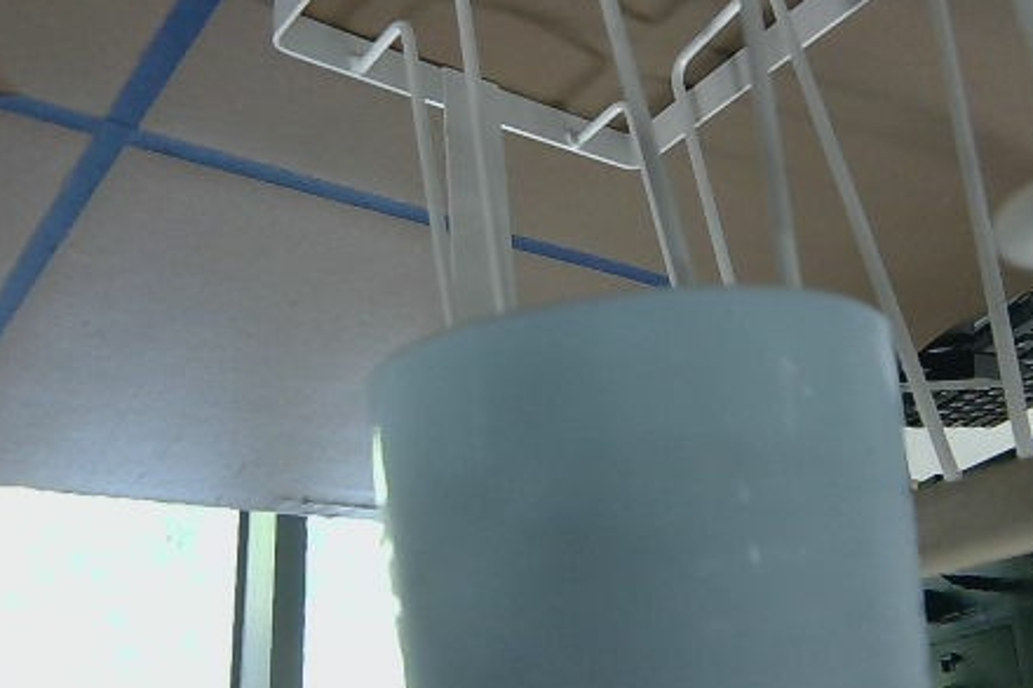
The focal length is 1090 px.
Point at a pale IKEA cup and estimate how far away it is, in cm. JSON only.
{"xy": [651, 510], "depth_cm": 10.3}
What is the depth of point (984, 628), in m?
0.657
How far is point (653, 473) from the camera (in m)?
0.103
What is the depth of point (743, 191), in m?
0.414
